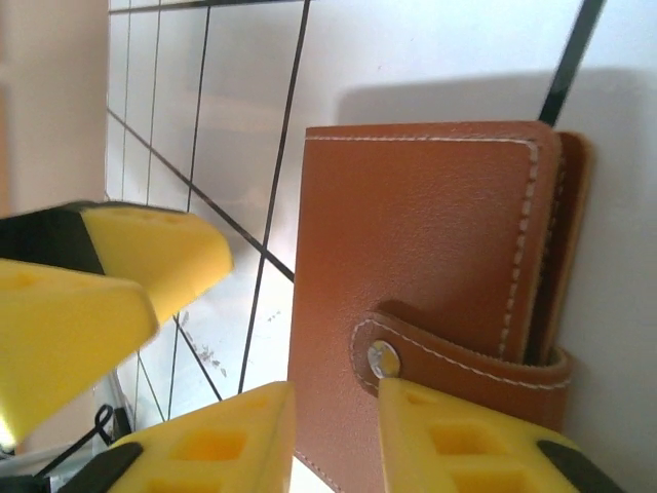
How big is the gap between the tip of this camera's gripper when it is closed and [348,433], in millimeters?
24

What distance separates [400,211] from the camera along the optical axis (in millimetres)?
91

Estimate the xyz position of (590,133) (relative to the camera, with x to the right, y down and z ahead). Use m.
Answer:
(0.048, -0.022, 0.074)

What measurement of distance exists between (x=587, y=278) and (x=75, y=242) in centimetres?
17.2

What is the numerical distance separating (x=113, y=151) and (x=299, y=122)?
37.9 centimetres

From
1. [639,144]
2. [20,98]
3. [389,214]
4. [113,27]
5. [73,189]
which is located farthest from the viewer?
[73,189]

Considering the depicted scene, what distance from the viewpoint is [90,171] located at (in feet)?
1.719

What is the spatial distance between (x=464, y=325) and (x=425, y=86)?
0.201ft

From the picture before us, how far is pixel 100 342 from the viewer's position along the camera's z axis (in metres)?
0.094

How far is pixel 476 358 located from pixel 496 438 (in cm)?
1.4

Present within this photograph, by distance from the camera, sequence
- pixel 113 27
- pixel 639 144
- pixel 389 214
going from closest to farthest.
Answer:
pixel 639 144 → pixel 389 214 → pixel 113 27

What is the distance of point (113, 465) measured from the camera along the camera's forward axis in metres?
0.058

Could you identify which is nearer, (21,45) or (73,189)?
(21,45)

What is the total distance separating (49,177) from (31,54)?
0.139 metres

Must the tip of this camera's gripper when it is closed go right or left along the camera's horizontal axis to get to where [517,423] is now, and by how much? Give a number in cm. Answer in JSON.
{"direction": "right", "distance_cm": 3.0}

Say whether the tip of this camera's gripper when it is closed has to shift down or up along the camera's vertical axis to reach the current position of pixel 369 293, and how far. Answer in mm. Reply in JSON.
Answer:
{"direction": "up", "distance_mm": 24}

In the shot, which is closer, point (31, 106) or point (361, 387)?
point (361, 387)

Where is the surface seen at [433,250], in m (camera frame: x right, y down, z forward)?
(0.022, 0.000, 0.084)

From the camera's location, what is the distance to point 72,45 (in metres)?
0.464

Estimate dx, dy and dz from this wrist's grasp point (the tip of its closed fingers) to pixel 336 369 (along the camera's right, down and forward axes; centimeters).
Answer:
(0.0, -0.2, 1.9)

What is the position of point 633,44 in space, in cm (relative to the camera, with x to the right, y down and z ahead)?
(5.2, -3.5, 6.8)

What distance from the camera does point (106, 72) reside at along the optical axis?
0.488m

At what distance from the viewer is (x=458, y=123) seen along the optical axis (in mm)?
79

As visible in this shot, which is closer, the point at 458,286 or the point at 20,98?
the point at 458,286

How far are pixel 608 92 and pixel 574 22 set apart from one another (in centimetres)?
1.6

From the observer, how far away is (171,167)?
0.912 feet

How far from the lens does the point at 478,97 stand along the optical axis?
0.301 ft
